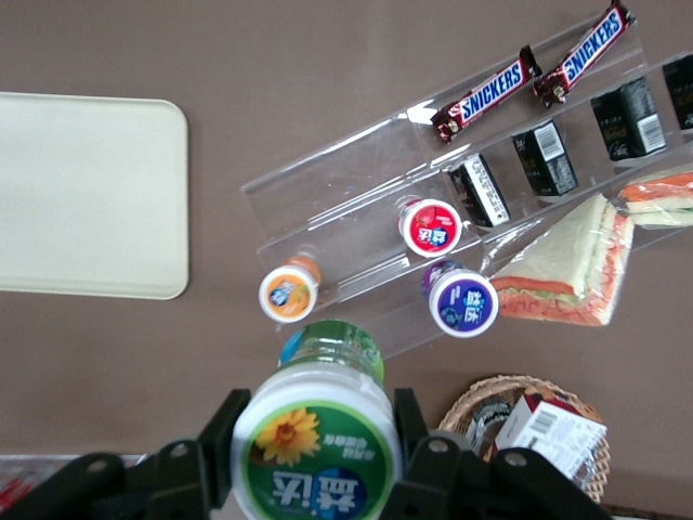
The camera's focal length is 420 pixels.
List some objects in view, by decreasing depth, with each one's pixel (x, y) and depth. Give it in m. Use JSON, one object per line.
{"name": "white rectangular tray", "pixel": [93, 191], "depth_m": 0.566}
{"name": "clear plastic tray", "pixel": [337, 206], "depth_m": 0.562}
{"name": "wicker basket", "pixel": [458, 418], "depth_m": 0.555}
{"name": "chocolate bar", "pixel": [452, 118], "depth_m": 0.505}
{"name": "chocolate bar", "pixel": [553, 87], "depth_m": 0.496}
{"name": "white box with barcode", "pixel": [566, 439], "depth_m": 0.463}
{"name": "black small box", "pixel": [479, 193], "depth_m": 0.420}
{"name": "black small box", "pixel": [547, 166], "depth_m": 0.414}
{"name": "black small box", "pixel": [627, 118], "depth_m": 0.409}
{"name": "small white round container", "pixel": [289, 293], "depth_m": 0.407}
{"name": "small white round container", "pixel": [430, 228], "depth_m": 0.401}
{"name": "wrapped sandwich", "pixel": [664, 198], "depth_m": 0.382}
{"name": "small white round container", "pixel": [463, 303], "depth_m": 0.343}
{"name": "wrapped sandwich", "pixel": [574, 272], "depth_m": 0.324}
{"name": "small white round container", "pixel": [318, 439], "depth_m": 0.127}

